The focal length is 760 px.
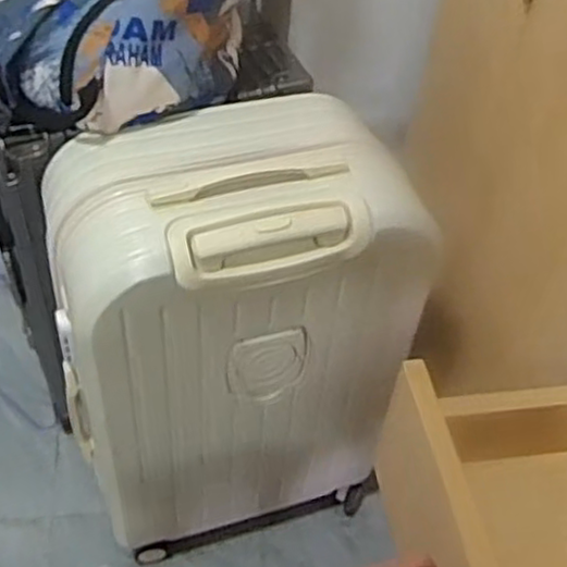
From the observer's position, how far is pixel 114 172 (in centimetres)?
80.5

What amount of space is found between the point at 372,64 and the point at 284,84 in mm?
333

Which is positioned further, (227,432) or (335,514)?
(335,514)

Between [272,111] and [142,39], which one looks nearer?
[142,39]

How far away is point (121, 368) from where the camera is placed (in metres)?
0.80

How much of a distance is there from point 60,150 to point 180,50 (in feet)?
0.60

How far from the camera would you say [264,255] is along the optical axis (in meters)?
0.78

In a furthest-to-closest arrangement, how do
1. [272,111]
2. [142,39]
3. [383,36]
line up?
[383,36] > [272,111] > [142,39]

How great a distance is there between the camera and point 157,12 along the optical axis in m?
0.77

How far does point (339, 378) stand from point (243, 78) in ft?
1.30

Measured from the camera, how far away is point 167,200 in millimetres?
758

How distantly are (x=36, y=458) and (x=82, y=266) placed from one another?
25.68 inches

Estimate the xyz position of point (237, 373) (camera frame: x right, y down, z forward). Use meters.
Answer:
(-0.054, 0.105, 0.884)

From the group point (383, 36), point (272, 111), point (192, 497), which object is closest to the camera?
point (272, 111)

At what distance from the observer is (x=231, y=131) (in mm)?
853

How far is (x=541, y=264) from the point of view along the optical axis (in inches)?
33.72

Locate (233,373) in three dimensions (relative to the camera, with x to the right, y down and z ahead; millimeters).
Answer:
(-58, 104, 880)

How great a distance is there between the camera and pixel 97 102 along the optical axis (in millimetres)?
798

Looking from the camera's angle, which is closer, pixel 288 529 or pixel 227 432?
pixel 227 432

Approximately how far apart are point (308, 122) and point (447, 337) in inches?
16.46

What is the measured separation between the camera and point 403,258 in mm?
832

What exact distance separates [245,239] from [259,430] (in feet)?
1.04

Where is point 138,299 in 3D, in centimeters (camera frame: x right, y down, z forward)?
(-14.3, 1.6, 74.3)
